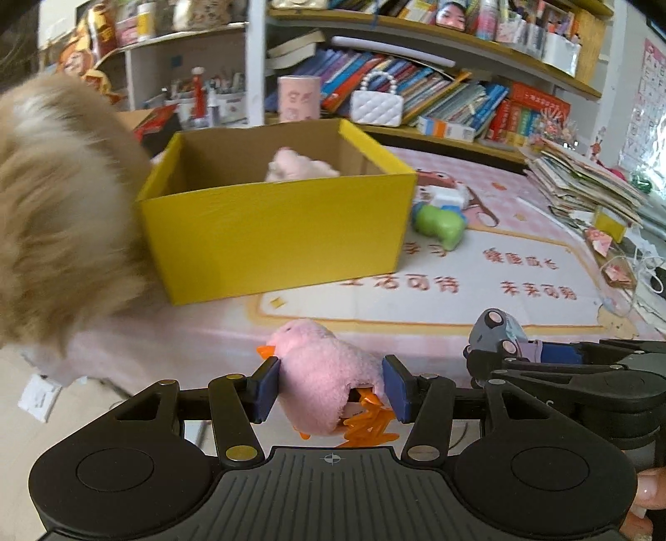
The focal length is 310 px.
Question: Which sits in front relative to the camera, the yellow cardboard box located at <271, 233> or the pale pink plush toy located at <299, 166>?
Answer: The yellow cardboard box is nearer the lens.

Question: Estimate the distance that separates point <423, 489> and the tabletop located at <478, 266>. No need to be exact.
Answer: The distance is about 15 inches.

Question: How far off is the green toy located at <441, 227> from whoever took this picture? No need to be exact.
Answer: 15 inches, roughly.

Question: Give me the range from the camera to the tabletop located at <478, 266>. No need to be exact.
Answer: Roughly 15 inches from the viewpoint.

